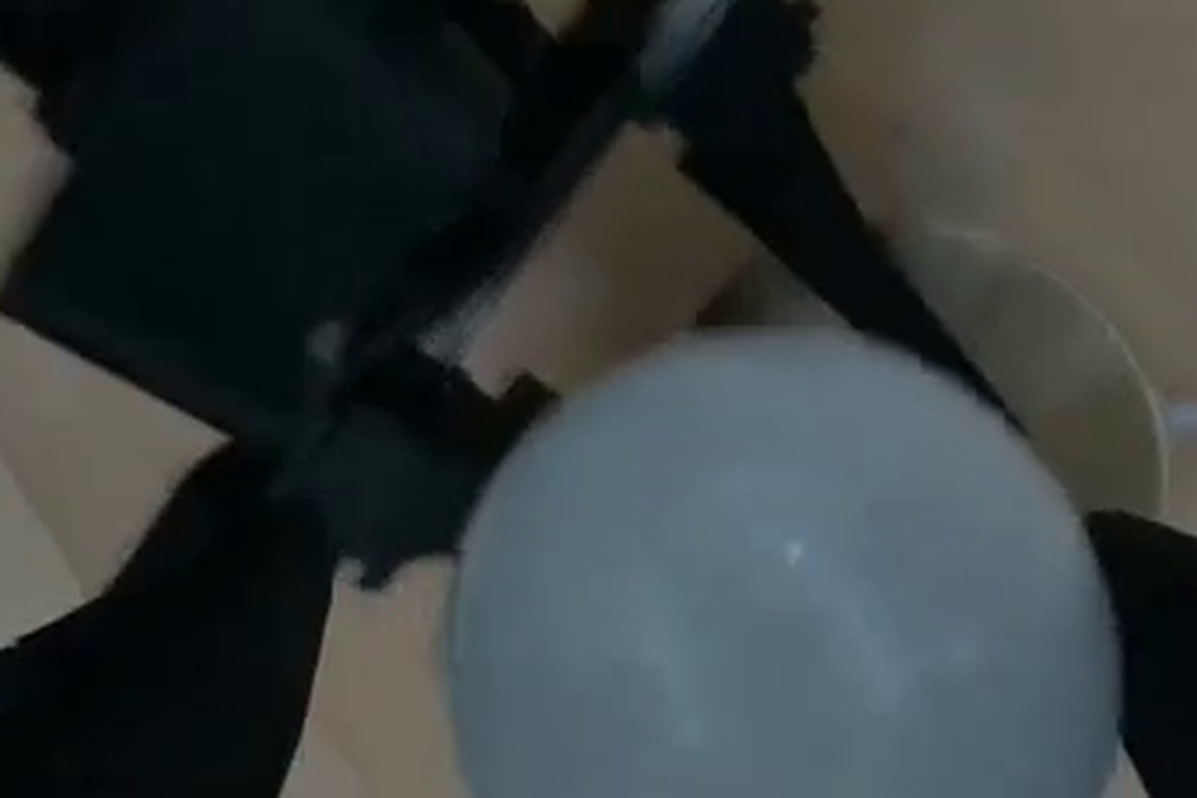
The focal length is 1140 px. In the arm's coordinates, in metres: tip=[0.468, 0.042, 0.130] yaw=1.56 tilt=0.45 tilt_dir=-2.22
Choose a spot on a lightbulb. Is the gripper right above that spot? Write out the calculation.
Lightbulb: pixel (789, 677)
Going straight down, the gripper lands at: (876, 377)
Offset right in the picture ≈ 0.012 m (as if seen from straight overhead; perspective puts the point's pixel left of the landing spot)
Offset up in the picture ≈ -0.006 m
Picture right, in the arm's axes = (cos(yaw), sin(yaw)) = (cos(1.56), sin(1.56)) = (0.011, 1.000)
Picture up, in the arm's axes = (-sin(yaw), cos(yaw)) = (-1.000, 0.011)
Move = offset right × picture right + offset up × picture up = 0.012 × (0.011, 1.000) + (-0.006) × (-1.000, 0.011) = (0.006, 0.012) m
Goal = tip + move = (0.468, 0.042) + (0.006, 0.012) = (0.474, 0.054) m
Distance to move = √(0.006² + 0.012²) = 0.013 m
Lined up (within 0.02 m)? 0.013 < 0.02, so yes
